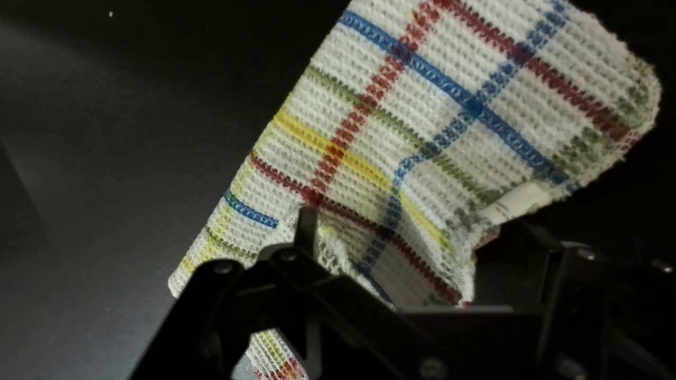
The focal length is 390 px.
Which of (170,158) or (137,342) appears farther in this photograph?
(137,342)

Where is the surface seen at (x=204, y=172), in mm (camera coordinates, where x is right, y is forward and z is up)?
(-94, 266, 12)

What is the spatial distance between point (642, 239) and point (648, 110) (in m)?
0.055

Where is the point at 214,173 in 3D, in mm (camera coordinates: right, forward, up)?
(-86, 263, 11)

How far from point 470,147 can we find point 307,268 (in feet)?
0.309

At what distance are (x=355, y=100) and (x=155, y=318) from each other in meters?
0.244

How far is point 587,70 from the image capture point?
14.9 centimetres

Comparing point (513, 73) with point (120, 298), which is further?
point (120, 298)

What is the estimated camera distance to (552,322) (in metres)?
0.083

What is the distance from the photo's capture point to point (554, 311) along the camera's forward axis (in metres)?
0.088

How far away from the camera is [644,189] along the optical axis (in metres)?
0.164

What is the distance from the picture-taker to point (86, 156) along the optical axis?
31.9 centimetres

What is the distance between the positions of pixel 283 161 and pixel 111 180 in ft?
0.633

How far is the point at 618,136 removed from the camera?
0.151 m

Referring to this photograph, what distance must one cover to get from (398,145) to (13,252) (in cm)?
41.6

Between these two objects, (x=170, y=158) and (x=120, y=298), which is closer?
(x=170, y=158)

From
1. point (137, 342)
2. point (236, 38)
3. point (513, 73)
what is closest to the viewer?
point (513, 73)

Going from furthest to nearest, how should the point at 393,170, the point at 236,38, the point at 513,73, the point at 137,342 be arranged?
the point at 137,342
the point at 236,38
the point at 393,170
the point at 513,73

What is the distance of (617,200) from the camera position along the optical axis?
16.8 cm

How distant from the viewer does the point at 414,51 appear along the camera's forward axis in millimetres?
165

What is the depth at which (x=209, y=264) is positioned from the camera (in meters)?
0.112

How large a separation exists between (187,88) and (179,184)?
0.221 feet

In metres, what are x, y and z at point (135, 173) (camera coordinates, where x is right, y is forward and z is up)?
(-0.157, 0.296, 0.013)
